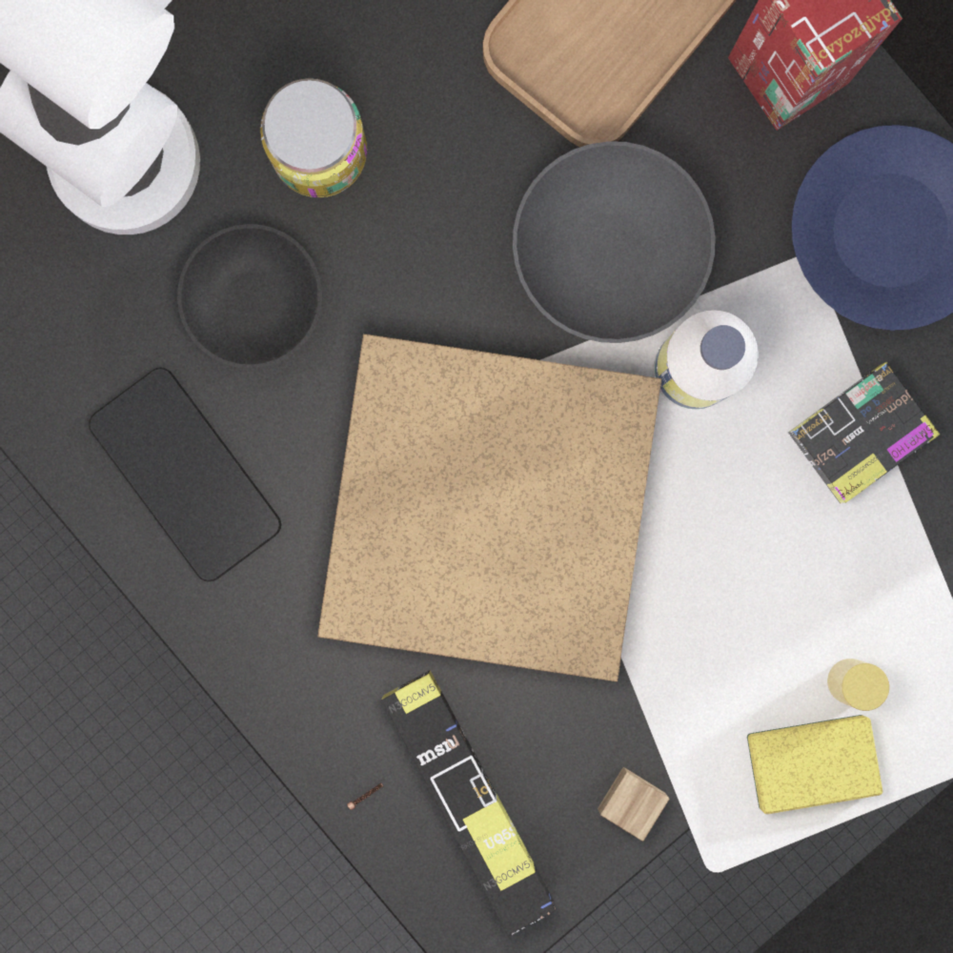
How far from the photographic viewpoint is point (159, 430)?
1599 mm

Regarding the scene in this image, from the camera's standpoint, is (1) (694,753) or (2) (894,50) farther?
(2) (894,50)

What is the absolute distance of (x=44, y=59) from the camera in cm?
125.6

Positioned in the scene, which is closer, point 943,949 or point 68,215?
point 68,215

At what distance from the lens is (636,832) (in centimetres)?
156.1

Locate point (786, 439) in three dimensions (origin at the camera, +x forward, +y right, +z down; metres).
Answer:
(1.608, 0.241, -0.028)

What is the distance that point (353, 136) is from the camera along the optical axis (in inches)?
59.60

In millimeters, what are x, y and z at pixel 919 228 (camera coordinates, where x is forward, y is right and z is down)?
(1609, 344, -193)

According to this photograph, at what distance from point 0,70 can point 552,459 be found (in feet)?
1.74

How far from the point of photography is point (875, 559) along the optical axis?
5.267 ft

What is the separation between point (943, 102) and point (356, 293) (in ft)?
2.49

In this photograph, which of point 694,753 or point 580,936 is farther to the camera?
point 580,936

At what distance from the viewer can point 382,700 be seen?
1.55 metres

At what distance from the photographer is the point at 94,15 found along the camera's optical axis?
49.14 inches

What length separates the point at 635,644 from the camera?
5.259ft

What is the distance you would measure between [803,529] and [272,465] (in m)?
0.41

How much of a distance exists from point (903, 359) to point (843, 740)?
0.980 feet
